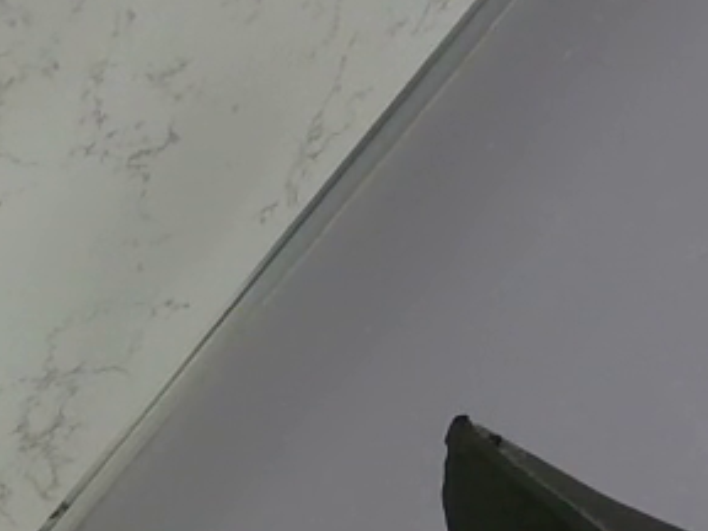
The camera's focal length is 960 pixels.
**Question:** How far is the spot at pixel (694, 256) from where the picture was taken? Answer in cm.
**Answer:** 44.1

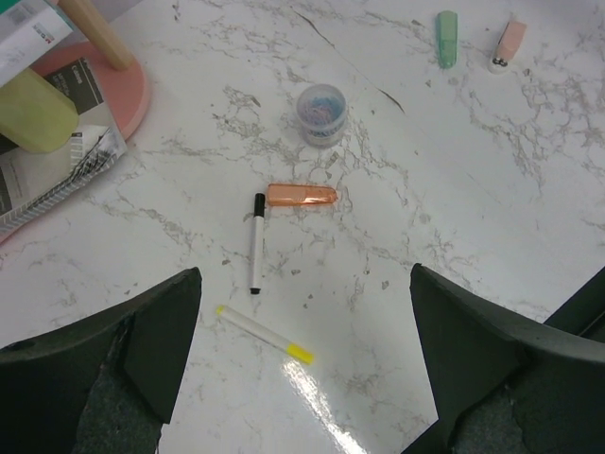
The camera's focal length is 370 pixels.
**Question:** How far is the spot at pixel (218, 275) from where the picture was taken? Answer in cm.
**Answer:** 44.3

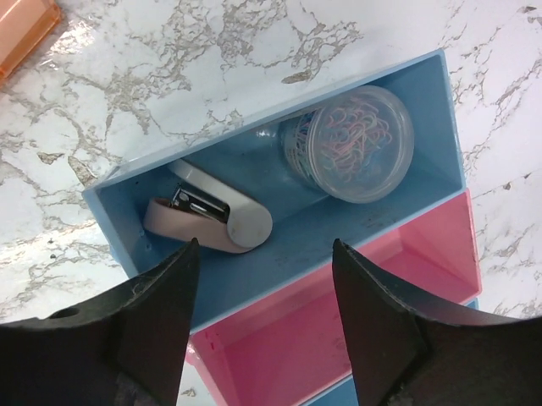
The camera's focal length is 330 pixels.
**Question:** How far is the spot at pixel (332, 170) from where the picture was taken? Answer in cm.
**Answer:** 17.7

